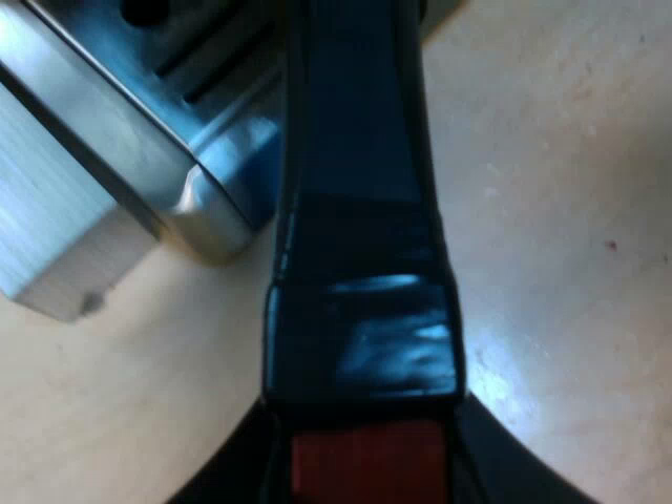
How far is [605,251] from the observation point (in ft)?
0.920

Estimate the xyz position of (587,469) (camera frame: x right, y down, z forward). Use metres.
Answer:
(0.097, 0.081, 0.257)

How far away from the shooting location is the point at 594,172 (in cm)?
29.0

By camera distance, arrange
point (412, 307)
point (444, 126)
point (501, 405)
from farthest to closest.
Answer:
point (444, 126) → point (501, 405) → point (412, 307)

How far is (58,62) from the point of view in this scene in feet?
0.805

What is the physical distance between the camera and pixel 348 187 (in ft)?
0.294

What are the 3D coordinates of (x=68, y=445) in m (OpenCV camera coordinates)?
(-0.113, 0.073, 0.264)

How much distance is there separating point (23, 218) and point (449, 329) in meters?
0.200

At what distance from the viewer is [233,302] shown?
277mm

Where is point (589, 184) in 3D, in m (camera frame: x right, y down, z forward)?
(0.110, -0.038, 0.288)

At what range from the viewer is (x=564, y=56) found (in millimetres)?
305

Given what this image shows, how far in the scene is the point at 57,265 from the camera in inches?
9.21

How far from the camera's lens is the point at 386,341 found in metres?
0.083

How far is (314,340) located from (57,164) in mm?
193

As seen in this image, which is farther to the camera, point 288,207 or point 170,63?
point 170,63

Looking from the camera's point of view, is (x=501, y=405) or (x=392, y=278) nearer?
(x=392, y=278)

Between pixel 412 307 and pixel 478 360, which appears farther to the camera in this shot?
pixel 478 360

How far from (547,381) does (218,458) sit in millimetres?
209

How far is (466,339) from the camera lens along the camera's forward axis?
27.2 centimetres

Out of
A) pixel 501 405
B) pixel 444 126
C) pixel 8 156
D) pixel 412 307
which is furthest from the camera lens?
pixel 444 126

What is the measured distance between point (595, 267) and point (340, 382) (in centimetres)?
22.7

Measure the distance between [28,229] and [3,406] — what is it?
8.5cm

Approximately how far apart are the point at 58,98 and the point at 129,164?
4.0cm
